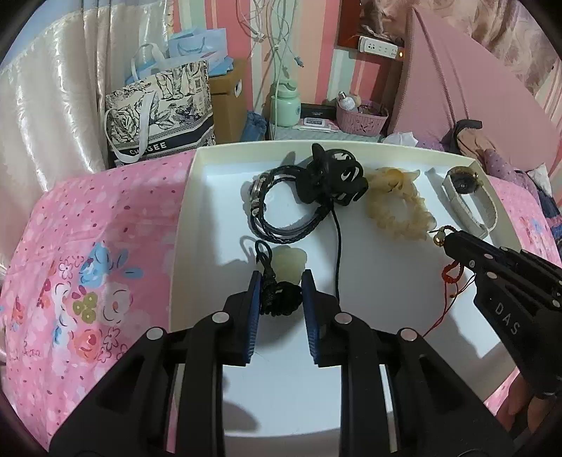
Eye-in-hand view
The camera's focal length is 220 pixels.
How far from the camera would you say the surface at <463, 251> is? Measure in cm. 11 cm
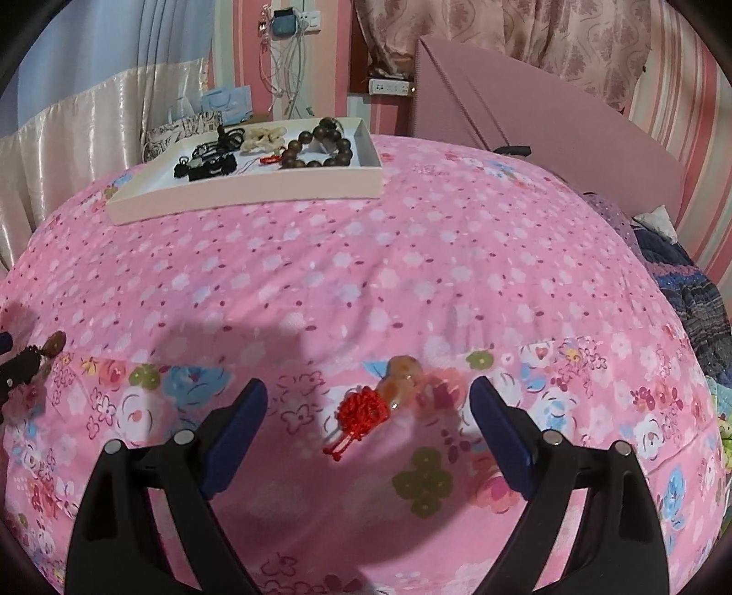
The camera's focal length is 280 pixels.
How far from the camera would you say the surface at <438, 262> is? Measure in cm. 20 cm
